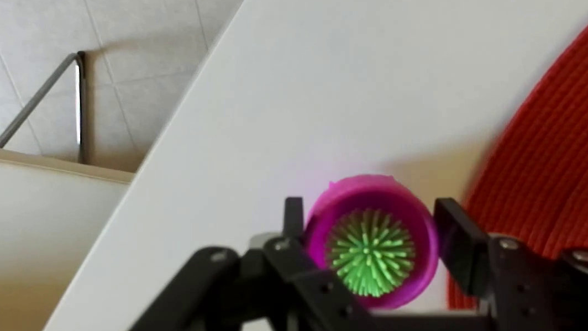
Q1. Which is nearest the camera out of point (116, 155) and point (383, 239)?
A1. point (383, 239)

Q2. Where along the depth axis is point (507, 232), counting from the camera? No need to be exact.
A2. 21 cm

Q3. Please report the distance between the lens and the purple cup at (365, 189). No need to be exact.
A3. 16 cm

Q4. Estimate depth: point (291, 169). No need to be exact.
A4. 20 cm

